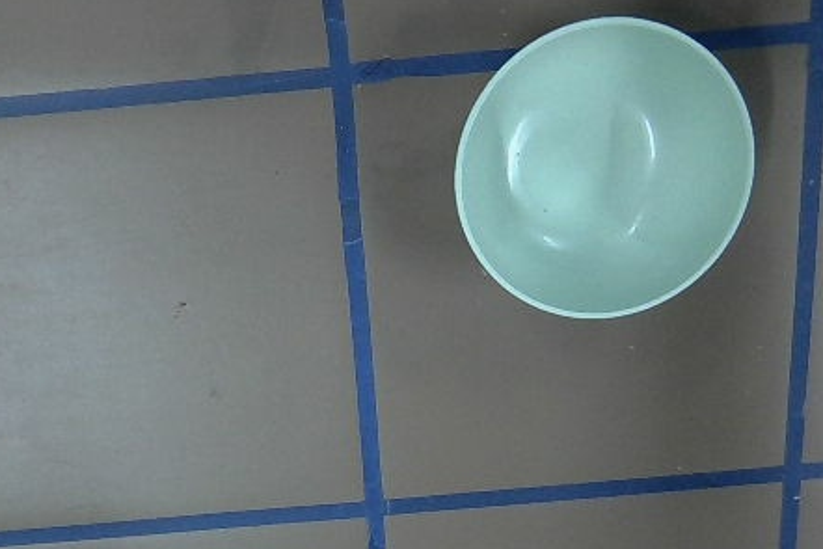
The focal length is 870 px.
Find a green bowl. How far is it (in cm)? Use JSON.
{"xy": [606, 157], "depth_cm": 43.6}
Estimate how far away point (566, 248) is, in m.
0.443
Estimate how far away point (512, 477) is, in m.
0.489
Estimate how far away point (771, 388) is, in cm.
47.6
